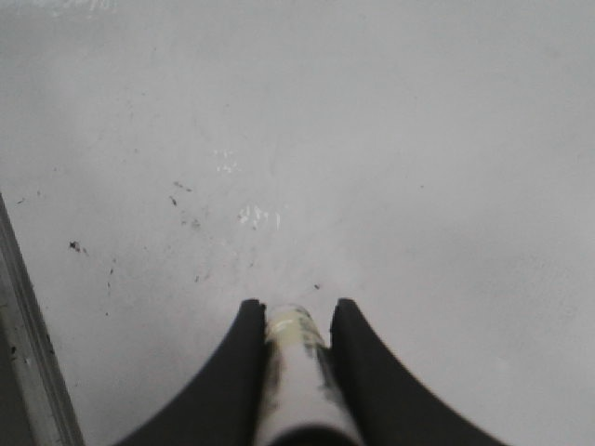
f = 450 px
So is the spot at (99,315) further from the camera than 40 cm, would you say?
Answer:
nope
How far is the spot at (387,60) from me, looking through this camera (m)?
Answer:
0.210 m
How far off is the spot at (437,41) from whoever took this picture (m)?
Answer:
0.205 m
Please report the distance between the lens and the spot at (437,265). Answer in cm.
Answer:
17.5 cm
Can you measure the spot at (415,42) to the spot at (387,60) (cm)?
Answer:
1.5 cm
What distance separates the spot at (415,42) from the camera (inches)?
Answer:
8.2 in
